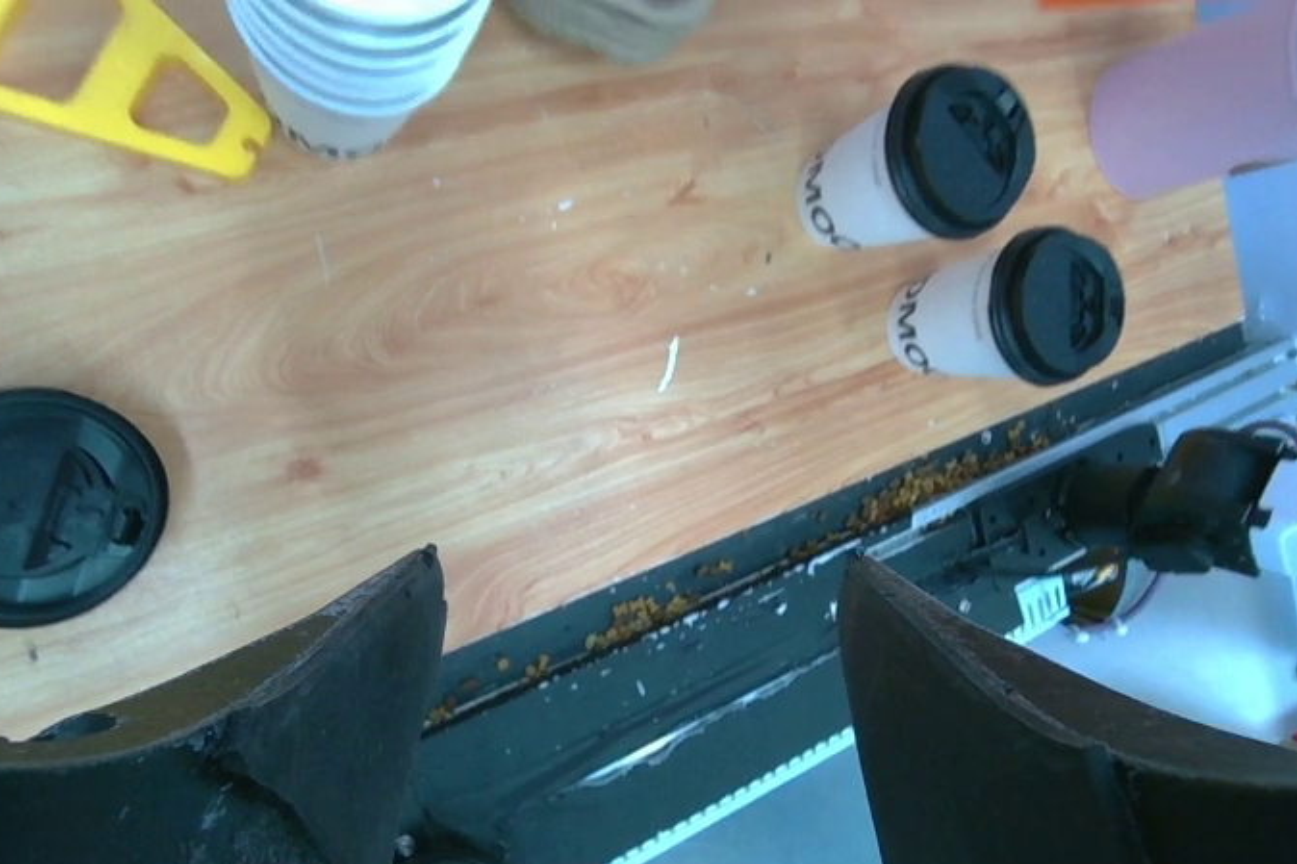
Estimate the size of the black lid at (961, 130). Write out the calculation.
Real span: about 8.5 cm
Edge pixels: (961, 66), (961, 237)
Span in pixels = 237 - 66 = 171 px
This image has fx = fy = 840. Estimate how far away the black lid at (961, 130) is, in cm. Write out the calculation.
Distance = focal length * real span / span in pixels = 840 * 8.5 / 171 = 41.8 cm
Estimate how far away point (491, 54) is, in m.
0.44
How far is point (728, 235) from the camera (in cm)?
50.2
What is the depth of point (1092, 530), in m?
0.60
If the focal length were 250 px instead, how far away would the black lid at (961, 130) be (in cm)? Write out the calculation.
Distance = focal length * real span / span in pixels = 250 * 8.5 / 171 = 12.4 cm
